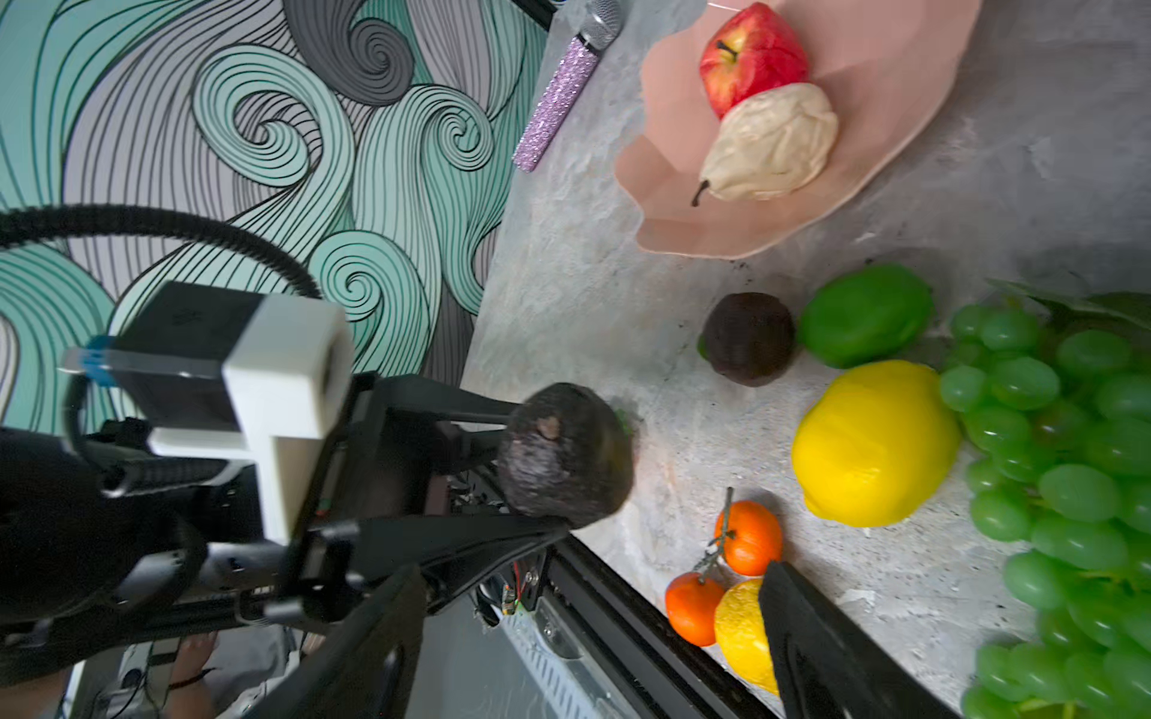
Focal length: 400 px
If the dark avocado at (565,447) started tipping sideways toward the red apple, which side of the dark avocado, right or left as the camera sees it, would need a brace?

right

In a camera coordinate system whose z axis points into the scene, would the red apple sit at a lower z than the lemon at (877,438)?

no

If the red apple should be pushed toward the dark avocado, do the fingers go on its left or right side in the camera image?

right

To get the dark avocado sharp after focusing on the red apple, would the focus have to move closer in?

yes

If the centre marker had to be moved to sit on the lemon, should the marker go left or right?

right

